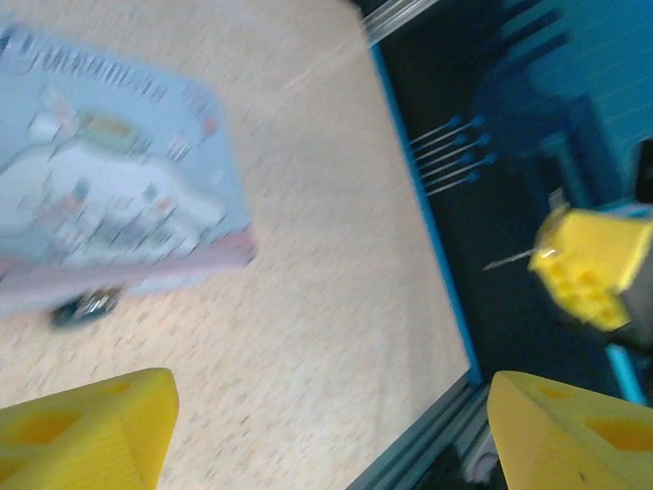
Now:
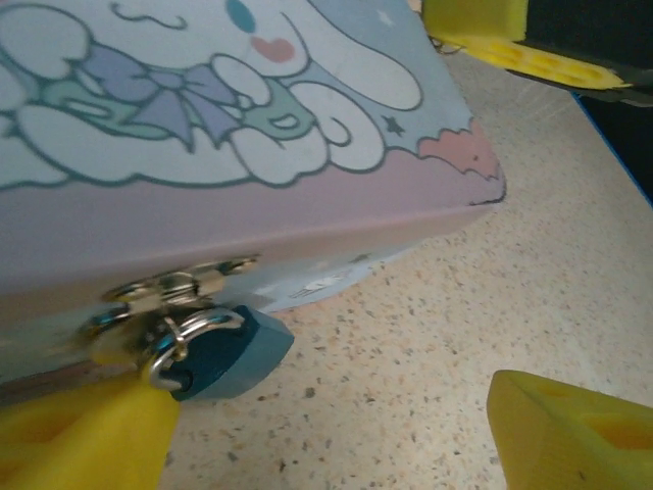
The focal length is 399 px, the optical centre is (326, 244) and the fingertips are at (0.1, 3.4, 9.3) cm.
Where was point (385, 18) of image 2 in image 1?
[220, 174]
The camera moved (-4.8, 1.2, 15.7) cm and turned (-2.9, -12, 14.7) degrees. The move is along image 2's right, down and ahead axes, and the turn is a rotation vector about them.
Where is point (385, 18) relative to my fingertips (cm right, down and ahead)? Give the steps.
In image 1: (220, 174)
Lens distortion: small
With the camera's turn undone = (220, 174) rotated by (2.9, 12, -14.7) degrees = (288, 174)
Parallax in y = 174 - 18 = 156 px
Pixels from centre = 174 - 244 = -70 px
Depth = (focal length * move down - pixels from centre * move ahead) / parallax = (399 * 1.2 - (-70) * 15.7) / 156 = (478.8 - (-1099)) / 156 = 1577.8 / 156 = 10.1 cm
Right of the camera = (x - centre x) * depth / focal length = (385 - 326) * 10.1 / 399 = 1.5 cm
Down from the camera = (y - centre y) * depth / focal length = (18 - 244) * 10.1 / 399 = -5.7 cm
Offset = (right, down, depth) - fingertips = (1.5, -5.7, 10.1) - (0.1, 3.4, 9.3) = (1.4, -9.1, 0.8) cm
Between the fingers? no
